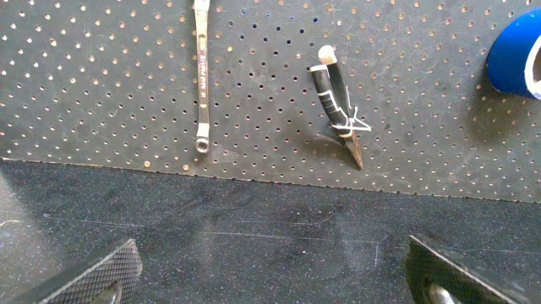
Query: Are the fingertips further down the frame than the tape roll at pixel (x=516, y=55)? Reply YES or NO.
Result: YES
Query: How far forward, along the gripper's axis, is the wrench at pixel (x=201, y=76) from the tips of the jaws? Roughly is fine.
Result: Roughly 24 centimeters
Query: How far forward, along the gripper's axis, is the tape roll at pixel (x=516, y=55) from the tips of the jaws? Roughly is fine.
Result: Roughly 24 centimeters
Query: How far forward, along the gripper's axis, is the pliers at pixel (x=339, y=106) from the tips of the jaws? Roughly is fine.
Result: Roughly 22 centimeters
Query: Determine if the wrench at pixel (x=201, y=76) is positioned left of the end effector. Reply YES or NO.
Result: YES
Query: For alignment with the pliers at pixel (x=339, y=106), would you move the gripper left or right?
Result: Right
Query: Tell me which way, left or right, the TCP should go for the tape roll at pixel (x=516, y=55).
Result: Right
